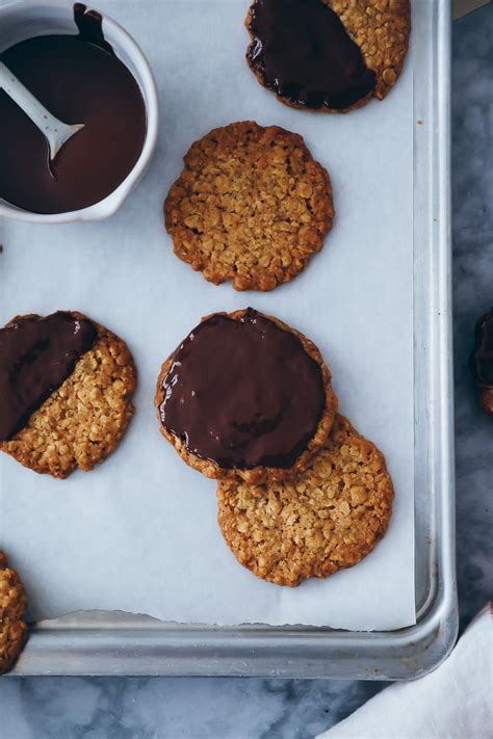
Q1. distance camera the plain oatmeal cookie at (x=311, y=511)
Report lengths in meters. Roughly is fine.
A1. Looks like 0.54m.

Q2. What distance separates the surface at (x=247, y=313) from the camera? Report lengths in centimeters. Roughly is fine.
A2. Its depth is about 54cm.

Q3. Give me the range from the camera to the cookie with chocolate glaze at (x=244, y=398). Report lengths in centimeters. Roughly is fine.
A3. I'd say 53cm.

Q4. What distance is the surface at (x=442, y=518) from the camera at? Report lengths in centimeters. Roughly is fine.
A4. Looks like 56cm.

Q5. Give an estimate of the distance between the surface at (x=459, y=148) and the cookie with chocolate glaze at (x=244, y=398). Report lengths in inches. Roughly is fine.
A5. Best guess: 6in.

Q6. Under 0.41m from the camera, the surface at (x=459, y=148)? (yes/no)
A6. No.

